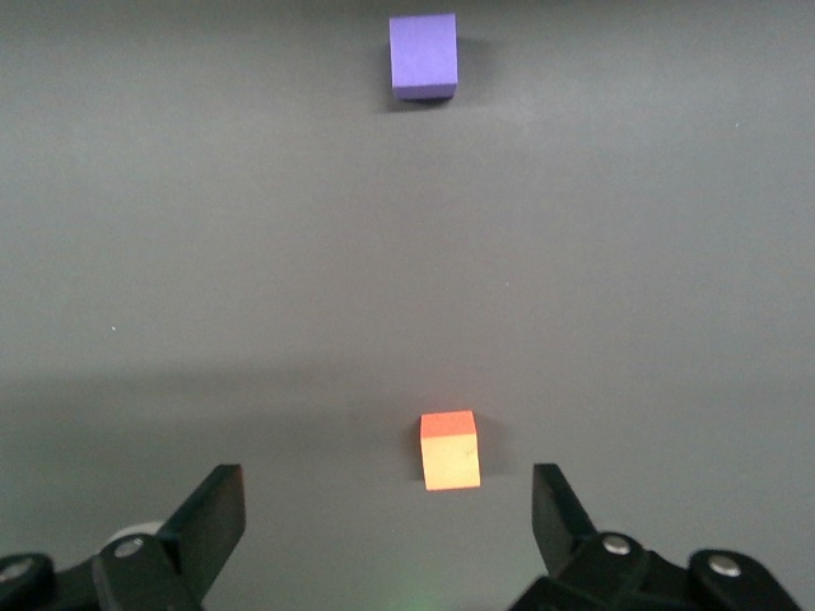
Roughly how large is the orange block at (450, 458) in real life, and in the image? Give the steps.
Physical size ≈ 8.4 cm
Edge pixels: (446, 412), (453, 488)
Apparent size = sqrt((453 - 446)^2 + (488 - 412)^2) = 76 px
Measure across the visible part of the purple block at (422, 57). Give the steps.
Physical size ≈ 6.1 cm
Edge pixels: (392, 59), (457, 55)
Apparent size = sqrt((457 - 392)^2 + (59 - 55)^2) = 65 px
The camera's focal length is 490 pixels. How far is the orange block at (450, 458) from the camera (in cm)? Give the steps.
Depth = focal length * physical size / apparent size = 490 * 8.4 / 76 = 54.2 cm
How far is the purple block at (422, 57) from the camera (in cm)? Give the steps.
Depth = focal length * physical size / apparent size = 490 * 6.1 / 65 = 46.0 cm
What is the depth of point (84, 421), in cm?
60.6
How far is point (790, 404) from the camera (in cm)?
57.1
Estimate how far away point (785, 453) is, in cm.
58.4
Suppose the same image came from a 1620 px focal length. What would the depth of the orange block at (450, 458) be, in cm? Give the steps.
Depth = focal length * physical size / apparent size = 1620 * 8.4 / 76 = 179.1 cm
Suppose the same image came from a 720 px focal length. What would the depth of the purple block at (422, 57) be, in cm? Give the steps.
Depth = focal length * physical size / apparent size = 720 * 6.1 / 65 = 67.6 cm
